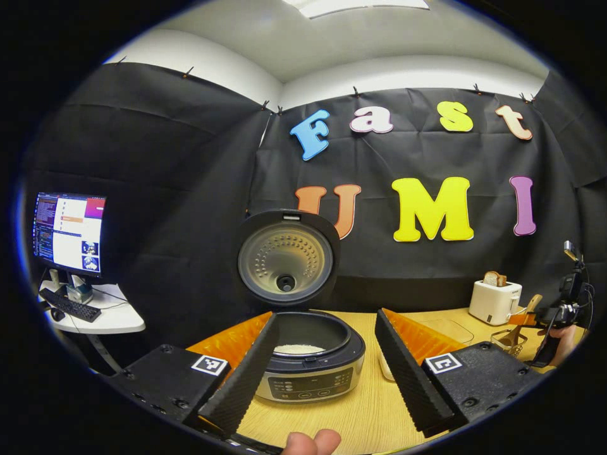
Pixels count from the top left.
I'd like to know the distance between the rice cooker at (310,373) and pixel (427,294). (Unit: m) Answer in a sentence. The distance separating the rice cooker at (310,373) and pixel (427,294) is roughly 0.653 m.
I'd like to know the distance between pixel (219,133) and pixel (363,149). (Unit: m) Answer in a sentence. The distance separating pixel (219,133) and pixel (363,149) is roughly 0.743 m.
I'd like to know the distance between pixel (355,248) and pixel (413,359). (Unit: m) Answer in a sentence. The distance separating pixel (355,248) and pixel (413,359) is roughly 0.751 m.
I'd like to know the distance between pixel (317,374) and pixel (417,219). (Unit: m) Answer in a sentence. The distance separating pixel (317,374) and pixel (417,219) is roughly 0.696 m.
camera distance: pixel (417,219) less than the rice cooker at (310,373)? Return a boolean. false
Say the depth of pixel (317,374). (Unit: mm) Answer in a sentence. From where the picture was taken, pixel (317,374) is about 195 mm away.
